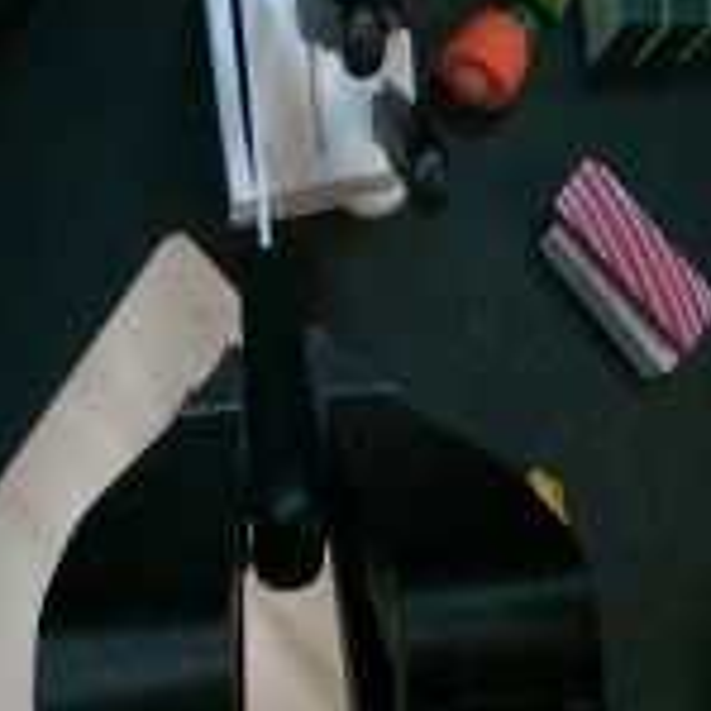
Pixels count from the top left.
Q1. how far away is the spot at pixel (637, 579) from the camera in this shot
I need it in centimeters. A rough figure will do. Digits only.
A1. 36

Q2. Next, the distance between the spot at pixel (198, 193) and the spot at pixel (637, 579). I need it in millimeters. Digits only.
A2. 244

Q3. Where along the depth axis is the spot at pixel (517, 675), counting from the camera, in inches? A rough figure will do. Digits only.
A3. 3

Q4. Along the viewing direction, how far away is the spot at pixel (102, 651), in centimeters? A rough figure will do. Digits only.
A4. 7

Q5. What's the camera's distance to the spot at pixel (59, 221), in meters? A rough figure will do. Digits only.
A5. 0.36

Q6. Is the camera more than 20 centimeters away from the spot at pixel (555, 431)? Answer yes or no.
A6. yes

